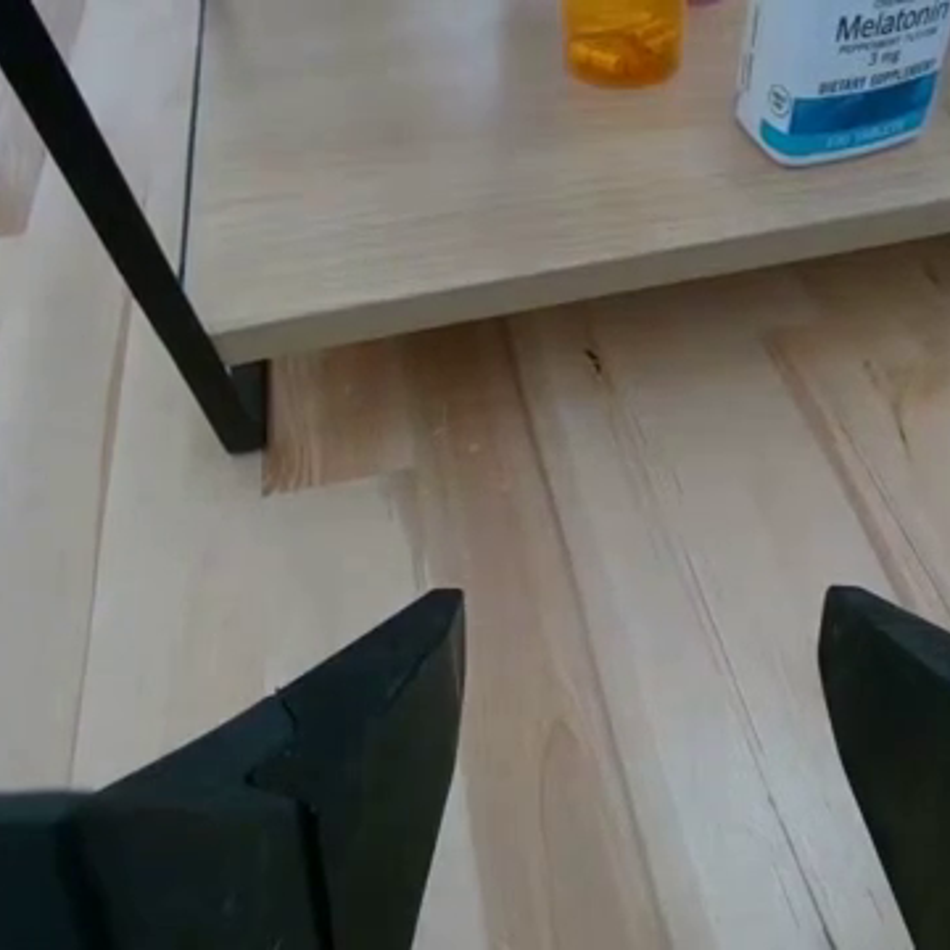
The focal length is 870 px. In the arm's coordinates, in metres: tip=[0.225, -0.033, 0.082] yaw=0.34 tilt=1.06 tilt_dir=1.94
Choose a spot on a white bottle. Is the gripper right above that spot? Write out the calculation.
White bottle: pixel (840, 64)
Going straight down, the gripper lands at: (654, 855)
Error right in the image ≈ 0.056 m
Error up in the image ≈ 0.165 m
Image right, in the arm's axes = (cos(yaw), sin(yaw)) = (cos(0.34), sin(0.34)) = (0.943, 0.333)
Image up, in the arm's axes = (-sin(yaw), cos(yaw)) = (-0.333, 0.943)
Move = error right × image right + error up × image up = 0.056 × (0.943, 0.333) + 0.165 × (-0.333, 0.943) = (-0.002, 0.174) m
Goal = tip + move = (0.225, -0.033) + (-0.002, 0.174) = (0.223, 0.141) m
Length of the move = √((-0.002)² + 0.174²) = 0.174 m
Lined up (within 0.02 m)? 0.174 ≥ 0.02, so no
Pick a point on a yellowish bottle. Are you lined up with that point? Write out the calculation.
Yellowish bottle: pixel (613, 51)
Going straight down, the gripper lands at: (654, 855)
Error right in the image ≈ -0.001 m
Error up in the image ≈ 0.221 m
Image right, in the arm's axes = (cos(yaw), sin(yaw)) = (cos(0.34), sin(0.34)) = (0.943, 0.333)
Image up, in the arm's axes = (-sin(yaw), cos(yaw)) = (-0.333, 0.943)
Move = error right × image right + error up × image up = -0.001 × (0.943, 0.333) + 0.221 × (-0.333, 0.943) = (-0.075, 0.208) m
Goal = tip + move = (0.225, -0.033) + (-0.075, 0.208) = (0.150, 0.175) m
Length of the move = √((-0.075)² + 0.208²) = 0.221 m
Lined up (within 0.02 m)? 0.221 ≥ 0.02, so no
